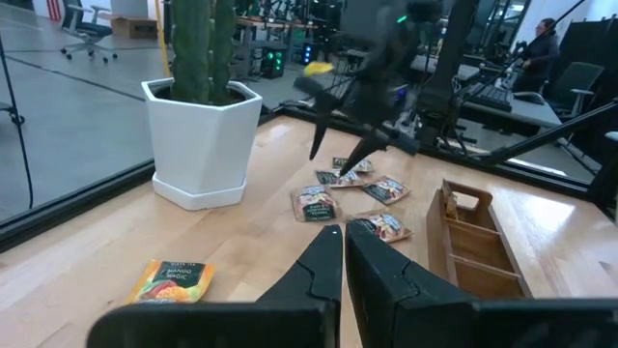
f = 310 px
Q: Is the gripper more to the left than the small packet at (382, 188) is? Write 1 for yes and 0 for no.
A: 1
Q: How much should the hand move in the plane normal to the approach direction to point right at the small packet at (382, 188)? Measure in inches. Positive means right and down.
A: [4.2, 5.6]
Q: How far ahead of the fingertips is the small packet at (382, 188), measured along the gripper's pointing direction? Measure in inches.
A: 15.4
